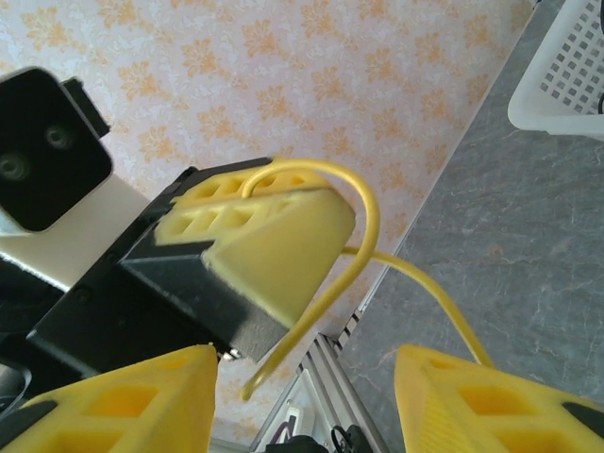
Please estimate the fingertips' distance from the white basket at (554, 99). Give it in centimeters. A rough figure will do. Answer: 39
